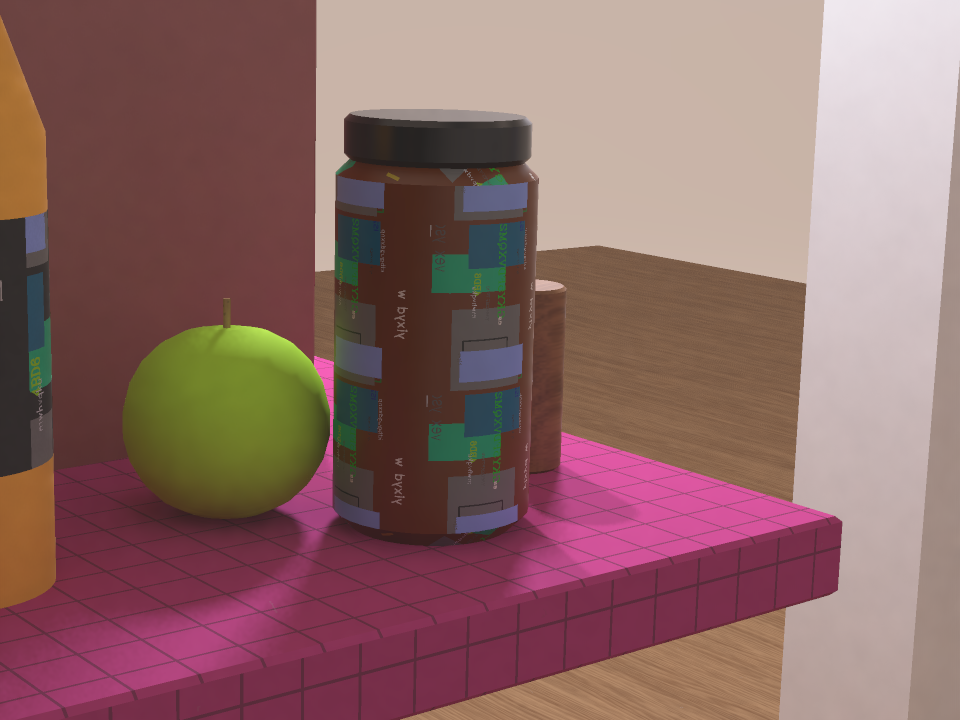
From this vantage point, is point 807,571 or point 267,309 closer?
point 807,571

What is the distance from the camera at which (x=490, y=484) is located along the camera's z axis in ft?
1.944

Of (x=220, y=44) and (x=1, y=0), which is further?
(x=220, y=44)

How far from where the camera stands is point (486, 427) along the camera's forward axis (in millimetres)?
587

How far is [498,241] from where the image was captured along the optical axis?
57.6cm

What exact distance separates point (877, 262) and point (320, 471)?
1419mm

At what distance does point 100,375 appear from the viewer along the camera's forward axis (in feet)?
2.240

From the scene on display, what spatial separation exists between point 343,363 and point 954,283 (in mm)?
1470

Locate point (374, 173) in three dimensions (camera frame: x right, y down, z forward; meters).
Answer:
(-0.034, -0.060, 0.574)

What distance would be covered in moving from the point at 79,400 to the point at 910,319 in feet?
4.728

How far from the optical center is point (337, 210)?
59.2 centimetres

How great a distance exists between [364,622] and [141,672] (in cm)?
7.2

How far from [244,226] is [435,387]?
170 millimetres

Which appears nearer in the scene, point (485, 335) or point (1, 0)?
point (485, 335)

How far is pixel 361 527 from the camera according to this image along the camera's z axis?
0.600 meters

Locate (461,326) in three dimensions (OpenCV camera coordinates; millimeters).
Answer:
(-6, -11, 576)

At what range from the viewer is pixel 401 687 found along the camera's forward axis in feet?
1.720

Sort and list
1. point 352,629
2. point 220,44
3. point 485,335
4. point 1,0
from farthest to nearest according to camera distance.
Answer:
point 220,44
point 1,0
point 485,335
point 352,629

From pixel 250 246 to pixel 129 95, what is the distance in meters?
0.082

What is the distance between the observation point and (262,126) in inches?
28.09

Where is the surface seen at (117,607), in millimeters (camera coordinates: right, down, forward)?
(-108, 74, 530)

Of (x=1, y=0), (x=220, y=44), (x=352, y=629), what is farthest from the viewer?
(x=220, y=44)

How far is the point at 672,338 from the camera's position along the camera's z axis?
521.2 centimetres
